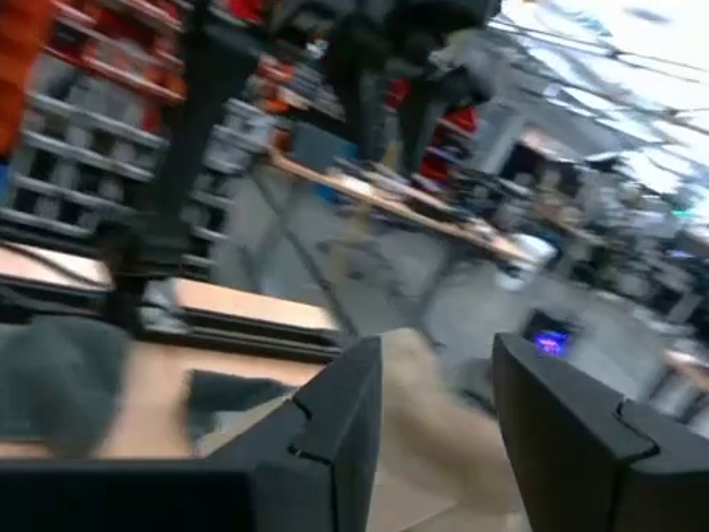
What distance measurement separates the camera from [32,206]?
79.77 inches

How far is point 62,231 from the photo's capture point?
210.5 cm

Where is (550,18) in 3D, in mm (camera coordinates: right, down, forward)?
(1806, -2285, 4572)

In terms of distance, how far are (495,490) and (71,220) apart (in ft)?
7.192

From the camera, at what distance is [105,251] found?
25.42 inches

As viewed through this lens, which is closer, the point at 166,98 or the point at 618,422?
the point at 618,422

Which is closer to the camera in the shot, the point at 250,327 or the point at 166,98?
the point at 250,327

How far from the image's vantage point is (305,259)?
135.48 inches

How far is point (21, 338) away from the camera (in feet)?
1.717

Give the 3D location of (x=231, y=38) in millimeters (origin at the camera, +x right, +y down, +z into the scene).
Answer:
(-129, -240, 545)

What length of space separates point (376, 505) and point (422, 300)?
318.8cm

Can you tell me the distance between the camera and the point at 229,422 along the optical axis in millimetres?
430

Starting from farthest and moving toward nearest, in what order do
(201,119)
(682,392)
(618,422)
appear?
(682,392) → (201,119) → (618,422)

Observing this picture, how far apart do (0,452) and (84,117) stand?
181.4 cm

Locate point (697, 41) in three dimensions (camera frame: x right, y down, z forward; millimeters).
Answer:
(2683, -1757, 3800)

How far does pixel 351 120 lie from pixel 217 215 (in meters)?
2.100

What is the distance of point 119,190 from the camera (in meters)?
2.144

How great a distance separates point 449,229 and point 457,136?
2.694 metres

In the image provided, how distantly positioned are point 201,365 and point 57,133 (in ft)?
5.601

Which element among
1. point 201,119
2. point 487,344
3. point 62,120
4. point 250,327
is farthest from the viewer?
point 487,344

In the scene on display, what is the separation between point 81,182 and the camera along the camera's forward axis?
207.0 cm

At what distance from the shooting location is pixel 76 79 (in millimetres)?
1991

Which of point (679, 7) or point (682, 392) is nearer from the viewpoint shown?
point (682, 392)
